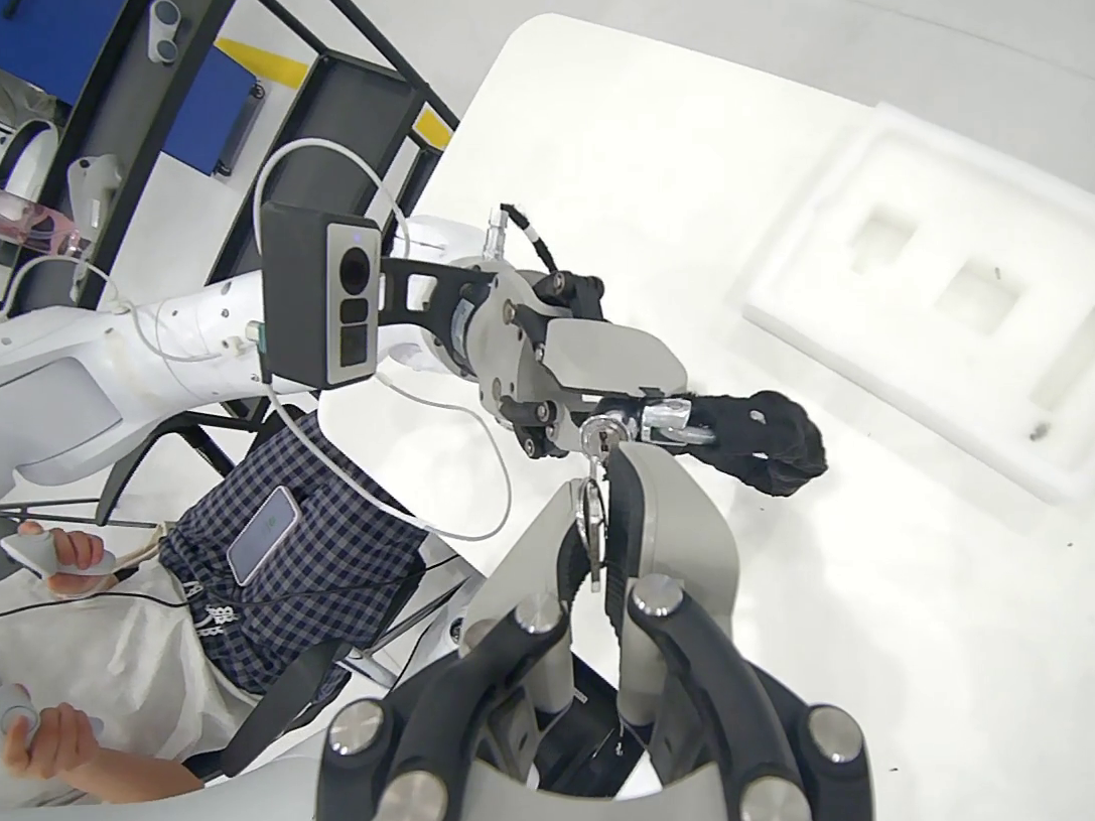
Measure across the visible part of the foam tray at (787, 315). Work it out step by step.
True size ≈ 22.7 cm
Edge pixels: (909, 416), (1055, 178)
Size in the image = sqrt((1055 - 909)^2 + (416 - 178)^2) = 279 px
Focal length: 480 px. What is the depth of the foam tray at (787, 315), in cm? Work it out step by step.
Distance = focal length * true size / size in the image = 480 * 22.7 / 279 = 39.1 cm
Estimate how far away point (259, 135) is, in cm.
166.1
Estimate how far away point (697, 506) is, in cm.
10.4
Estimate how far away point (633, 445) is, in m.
0.120
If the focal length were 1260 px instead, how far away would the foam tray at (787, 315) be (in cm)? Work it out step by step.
Distance = focal length * true size / size in the image = 1260 * 22.7 / 279 = 102.5 cm
